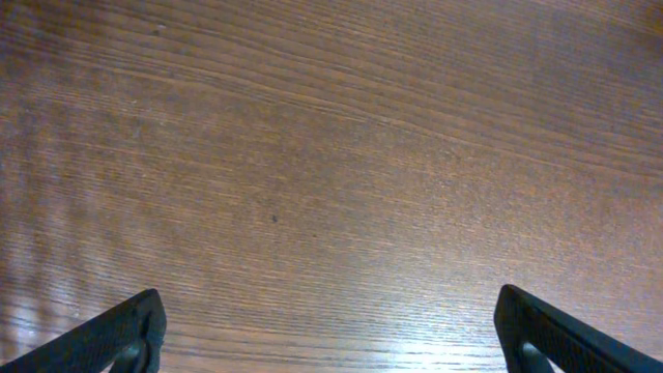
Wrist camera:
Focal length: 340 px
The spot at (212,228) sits 8.2 inches from the camera.
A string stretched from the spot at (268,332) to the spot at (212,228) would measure 3.0 inches.
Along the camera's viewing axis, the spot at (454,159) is 9.0 inches out.
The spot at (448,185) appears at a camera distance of 9.0 inches.
